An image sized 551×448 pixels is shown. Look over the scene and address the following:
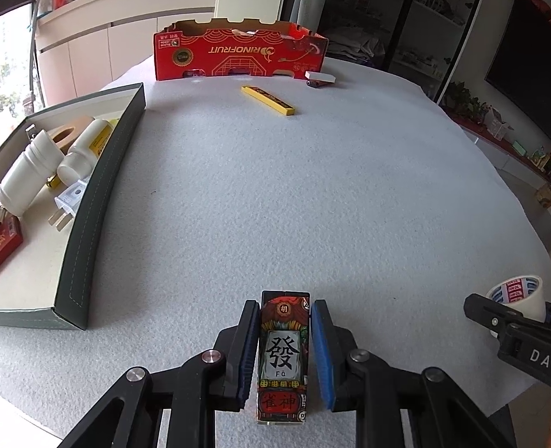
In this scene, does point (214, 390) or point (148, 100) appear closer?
point (214, 390)

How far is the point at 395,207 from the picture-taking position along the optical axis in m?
0.214

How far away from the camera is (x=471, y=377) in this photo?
0.114 metres

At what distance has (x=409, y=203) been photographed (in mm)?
221

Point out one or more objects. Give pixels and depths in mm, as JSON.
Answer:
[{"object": "yellow flat box", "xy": [268, 100], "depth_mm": 305}, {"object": "dark green tray", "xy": [96, 195], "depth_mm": 148}, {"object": "red RINOFRUIT carton", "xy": [242, 53], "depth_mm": 350}, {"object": "white block", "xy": [319, 77], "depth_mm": 384}]

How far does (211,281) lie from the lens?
14.5 centimetres

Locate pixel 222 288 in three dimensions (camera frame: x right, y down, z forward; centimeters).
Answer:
(-3.1, 3.8, 14.3)

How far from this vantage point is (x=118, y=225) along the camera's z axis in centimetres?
15.9

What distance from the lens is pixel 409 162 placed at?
10.79 inches

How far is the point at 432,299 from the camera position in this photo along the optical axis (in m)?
0.156

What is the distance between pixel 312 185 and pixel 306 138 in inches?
3.07

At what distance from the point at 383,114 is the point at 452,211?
0.703 feet

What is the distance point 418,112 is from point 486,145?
1.866m

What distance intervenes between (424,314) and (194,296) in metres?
0.154

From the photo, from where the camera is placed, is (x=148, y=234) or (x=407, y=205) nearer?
(x=148, y=234)

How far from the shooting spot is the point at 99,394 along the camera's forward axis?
0.087m

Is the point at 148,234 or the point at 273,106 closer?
the point at 148,234

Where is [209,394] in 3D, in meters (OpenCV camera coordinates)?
(-0.020, 0.050, 0.061)
